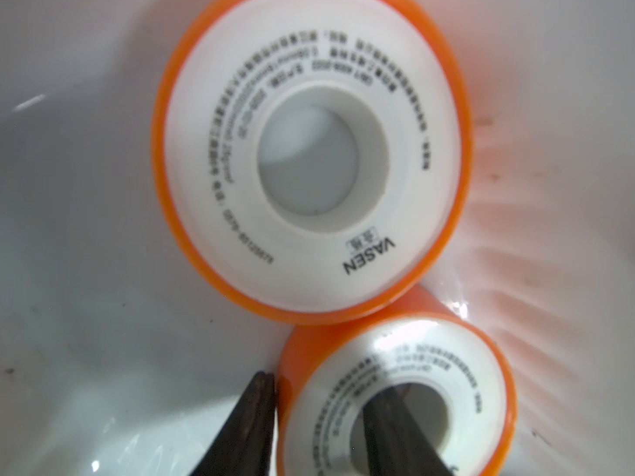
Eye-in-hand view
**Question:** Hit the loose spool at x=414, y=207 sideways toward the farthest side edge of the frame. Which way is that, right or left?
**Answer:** left

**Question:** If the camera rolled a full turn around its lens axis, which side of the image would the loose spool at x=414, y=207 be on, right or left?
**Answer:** right

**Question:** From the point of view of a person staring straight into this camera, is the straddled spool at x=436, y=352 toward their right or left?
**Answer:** left

